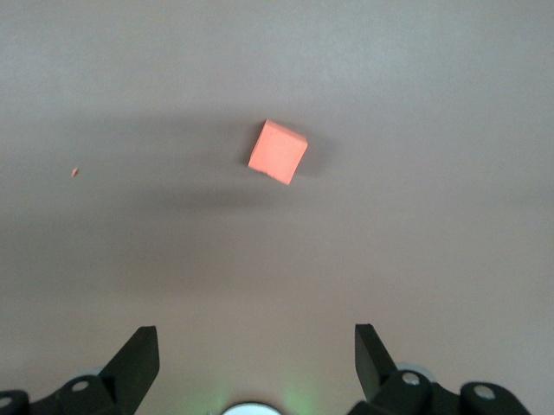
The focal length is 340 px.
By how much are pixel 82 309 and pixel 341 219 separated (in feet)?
1.62

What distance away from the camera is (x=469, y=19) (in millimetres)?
435

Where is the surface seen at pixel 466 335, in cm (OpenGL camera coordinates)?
(34.5, -23.5, -61.3)

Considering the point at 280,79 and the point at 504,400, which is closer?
the point at 504,400

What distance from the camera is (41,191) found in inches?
20.81

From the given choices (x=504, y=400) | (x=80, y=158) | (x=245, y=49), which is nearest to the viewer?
(x=504, y=400)

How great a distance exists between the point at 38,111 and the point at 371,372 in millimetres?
568

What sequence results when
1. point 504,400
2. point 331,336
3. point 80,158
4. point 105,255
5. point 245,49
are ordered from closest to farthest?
1. point 504,400
2. point 245,49
3. point 80,158
4. point 105,255
5. point 331,336

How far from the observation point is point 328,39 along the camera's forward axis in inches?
17.60

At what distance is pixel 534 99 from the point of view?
18.44 inches

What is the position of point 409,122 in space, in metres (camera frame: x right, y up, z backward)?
(0.188, 0.125, -0.483)

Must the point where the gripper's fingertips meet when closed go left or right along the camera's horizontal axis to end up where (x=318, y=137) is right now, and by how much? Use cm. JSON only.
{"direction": "right", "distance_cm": 6.8}

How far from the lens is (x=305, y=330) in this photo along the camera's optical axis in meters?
0.62

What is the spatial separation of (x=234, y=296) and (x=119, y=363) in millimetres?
486

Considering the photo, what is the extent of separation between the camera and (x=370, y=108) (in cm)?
47.7

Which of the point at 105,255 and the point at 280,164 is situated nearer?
the point at 280,164

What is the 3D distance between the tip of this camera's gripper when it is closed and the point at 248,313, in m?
0.46

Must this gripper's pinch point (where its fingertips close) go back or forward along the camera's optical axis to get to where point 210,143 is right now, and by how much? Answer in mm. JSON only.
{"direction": "forward", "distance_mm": 335}

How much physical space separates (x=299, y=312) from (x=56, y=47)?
21.76 inches

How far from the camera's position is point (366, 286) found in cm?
58.0

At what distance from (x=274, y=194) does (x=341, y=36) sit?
0.24 meters

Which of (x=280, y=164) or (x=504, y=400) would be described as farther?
(x=280, y=164)

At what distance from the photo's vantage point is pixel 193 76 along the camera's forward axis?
0.47 meters

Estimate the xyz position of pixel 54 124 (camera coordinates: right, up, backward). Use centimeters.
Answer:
(-33.4, 12.5, -49.2)

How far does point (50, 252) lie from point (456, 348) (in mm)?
750

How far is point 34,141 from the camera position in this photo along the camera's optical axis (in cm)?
50.1

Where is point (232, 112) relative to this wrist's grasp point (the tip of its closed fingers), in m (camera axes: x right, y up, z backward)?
(-0.057, 0.198, -0.319)
